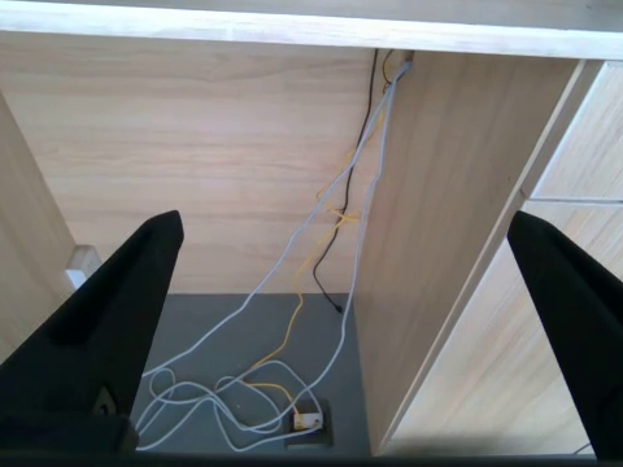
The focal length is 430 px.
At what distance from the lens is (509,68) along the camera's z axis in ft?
1.372

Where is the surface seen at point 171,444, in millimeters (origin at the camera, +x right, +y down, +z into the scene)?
(-325, 495, 1018)

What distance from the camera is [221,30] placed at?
271 mm

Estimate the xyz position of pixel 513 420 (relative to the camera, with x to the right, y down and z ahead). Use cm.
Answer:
(36.0, 33.4, 76.3)

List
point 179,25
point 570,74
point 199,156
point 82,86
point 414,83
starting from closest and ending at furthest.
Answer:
point 179,25 < point 570,74 < point 414,83 < point 82,86 < point 199,156

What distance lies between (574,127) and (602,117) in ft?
0.065

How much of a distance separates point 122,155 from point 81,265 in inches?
12.09

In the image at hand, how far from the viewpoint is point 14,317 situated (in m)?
0.857

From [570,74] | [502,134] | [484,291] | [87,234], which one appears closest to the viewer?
[570,74]

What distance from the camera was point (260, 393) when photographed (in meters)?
1.064

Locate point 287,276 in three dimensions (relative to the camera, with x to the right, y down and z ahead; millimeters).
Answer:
(-63, 124, 1202)

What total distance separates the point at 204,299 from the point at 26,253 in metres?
0.459

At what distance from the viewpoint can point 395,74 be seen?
2.539 ft

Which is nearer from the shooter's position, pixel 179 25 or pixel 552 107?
pixel 179 25

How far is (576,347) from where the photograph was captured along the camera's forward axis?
3.54 inches

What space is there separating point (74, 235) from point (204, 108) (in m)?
0.493

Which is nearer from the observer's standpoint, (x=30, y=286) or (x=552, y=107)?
(x=552, y=107)

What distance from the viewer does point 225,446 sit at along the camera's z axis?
40.28 inches

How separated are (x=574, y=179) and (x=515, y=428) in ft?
2.002

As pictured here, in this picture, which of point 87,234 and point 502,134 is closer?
point 502,134

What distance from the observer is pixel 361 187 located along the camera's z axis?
97.9 centimetres

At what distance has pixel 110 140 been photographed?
0.891 meters

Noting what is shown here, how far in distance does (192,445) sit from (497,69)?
990mm
